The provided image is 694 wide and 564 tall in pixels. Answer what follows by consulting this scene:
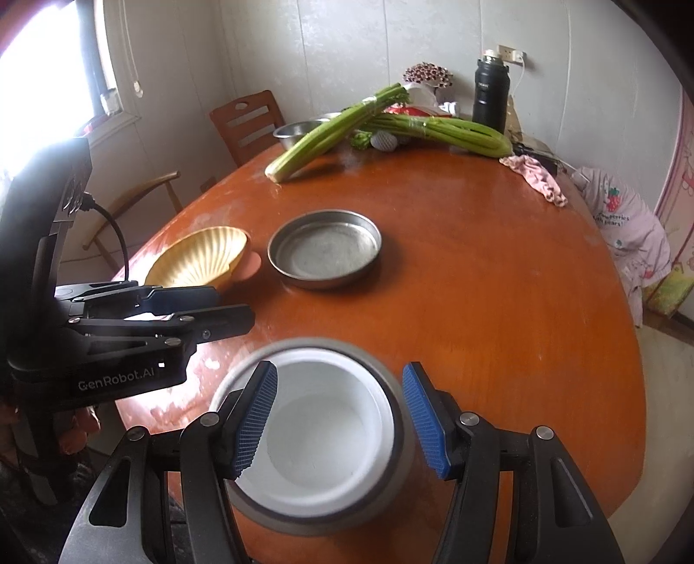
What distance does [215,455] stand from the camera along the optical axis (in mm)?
63

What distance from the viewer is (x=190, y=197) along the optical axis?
1.13m

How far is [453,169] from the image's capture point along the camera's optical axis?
47.9 centimetres

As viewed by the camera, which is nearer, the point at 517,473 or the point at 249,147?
the point at 517,473

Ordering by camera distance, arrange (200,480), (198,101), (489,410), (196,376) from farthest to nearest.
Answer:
1. (198,101)
2. (196,376)
3. (489,410)
4. (200,480)

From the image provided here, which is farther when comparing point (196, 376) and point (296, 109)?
point (296, 109)

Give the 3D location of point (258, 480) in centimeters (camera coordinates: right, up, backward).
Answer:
(-5.3, -11.7, -13.6)

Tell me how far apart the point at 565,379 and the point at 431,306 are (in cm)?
17.1

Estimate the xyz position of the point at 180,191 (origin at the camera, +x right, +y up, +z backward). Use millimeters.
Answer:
(-788, 517, -1058)

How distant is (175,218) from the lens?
1.546 ft

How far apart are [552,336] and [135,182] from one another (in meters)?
1.36

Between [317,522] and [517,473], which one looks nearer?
[517,473]

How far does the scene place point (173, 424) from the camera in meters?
0.20

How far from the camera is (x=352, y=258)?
32.1 cm

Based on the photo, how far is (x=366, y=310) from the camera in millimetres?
273

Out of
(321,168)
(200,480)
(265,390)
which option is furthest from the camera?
(321,168)

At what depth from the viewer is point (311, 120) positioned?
1.972 feet

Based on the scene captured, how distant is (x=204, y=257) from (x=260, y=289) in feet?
0.36

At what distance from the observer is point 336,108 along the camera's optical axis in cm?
106.0

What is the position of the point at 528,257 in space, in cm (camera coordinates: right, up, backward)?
(25.7, 5.5, -30.2)

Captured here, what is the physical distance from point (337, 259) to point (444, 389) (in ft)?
0.64

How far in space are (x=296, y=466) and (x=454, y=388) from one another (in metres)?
0.15

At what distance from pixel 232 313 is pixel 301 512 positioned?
12.3 centimetres
